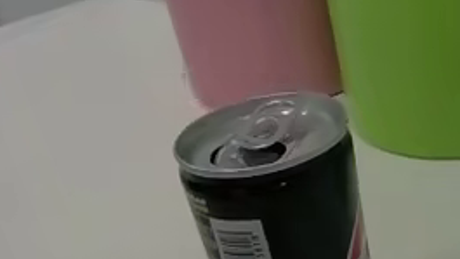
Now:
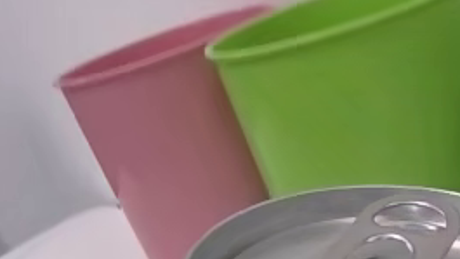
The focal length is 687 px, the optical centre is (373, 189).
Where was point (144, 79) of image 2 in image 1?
out of view
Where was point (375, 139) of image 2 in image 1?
out of view
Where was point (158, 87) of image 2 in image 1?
out of view
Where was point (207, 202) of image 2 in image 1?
out of view
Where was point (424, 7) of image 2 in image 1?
out of view
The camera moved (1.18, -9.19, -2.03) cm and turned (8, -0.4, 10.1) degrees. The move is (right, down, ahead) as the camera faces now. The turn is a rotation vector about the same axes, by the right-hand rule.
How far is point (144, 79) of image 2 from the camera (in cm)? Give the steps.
Match in image 1: out of view, so can't triangulate
Estimated depth: about 41.8 cm
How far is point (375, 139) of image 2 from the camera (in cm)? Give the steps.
Match in image 1: out of view, so can't triangulate
Estimated depth: about 33.5 cm
